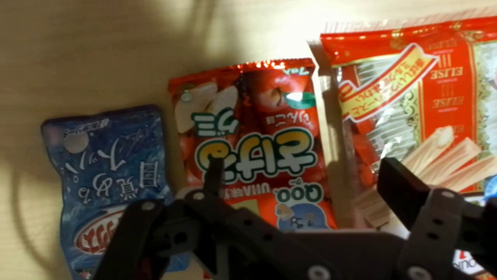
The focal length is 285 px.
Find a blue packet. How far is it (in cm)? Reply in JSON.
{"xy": [112, 163], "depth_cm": 19.1}
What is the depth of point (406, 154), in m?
0.180
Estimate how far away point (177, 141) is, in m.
0.203
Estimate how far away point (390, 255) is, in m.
0.086
